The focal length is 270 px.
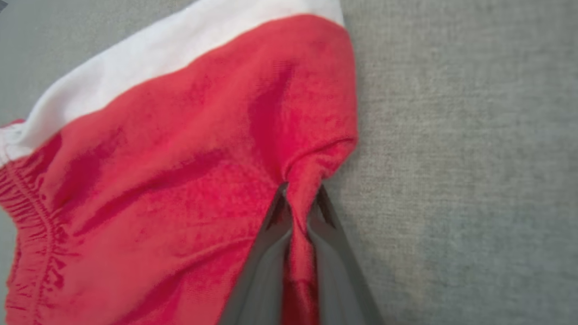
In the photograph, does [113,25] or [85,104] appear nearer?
[85,104]

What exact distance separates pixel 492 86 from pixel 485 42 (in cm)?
1.7

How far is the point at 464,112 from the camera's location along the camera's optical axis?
0.086m

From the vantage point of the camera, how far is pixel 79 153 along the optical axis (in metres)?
0.133

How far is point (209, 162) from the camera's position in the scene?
0.114 metres

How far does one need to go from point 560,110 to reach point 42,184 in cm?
23.1

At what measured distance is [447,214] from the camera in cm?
8.2

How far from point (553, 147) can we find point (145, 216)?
15.7 centimetres

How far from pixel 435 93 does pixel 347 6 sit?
2.09 inches

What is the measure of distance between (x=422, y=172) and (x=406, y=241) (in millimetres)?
23

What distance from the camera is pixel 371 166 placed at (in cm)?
9.3

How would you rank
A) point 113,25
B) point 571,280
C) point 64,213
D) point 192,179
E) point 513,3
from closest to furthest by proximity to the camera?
point 571,280 < point 513,3 < point 192,179 < point 64,213 < point 113,25

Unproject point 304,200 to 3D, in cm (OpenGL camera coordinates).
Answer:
(0.5, -1.3, -8.6)

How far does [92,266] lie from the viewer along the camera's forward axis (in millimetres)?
132

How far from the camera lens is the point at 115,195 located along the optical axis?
0.421 ft

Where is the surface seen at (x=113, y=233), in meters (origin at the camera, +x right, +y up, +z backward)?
(-0.088, -0.036, -0.131)

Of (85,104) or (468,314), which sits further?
(85,104)

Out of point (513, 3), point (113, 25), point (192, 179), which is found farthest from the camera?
point (113, 25)

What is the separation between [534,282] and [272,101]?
3.91 inches

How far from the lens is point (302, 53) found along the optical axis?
94 millimetres

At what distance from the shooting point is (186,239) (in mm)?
114

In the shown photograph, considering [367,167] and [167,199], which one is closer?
[367,167]

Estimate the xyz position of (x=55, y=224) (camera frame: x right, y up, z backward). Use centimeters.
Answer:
(-13.3, -3.5, -14.7)
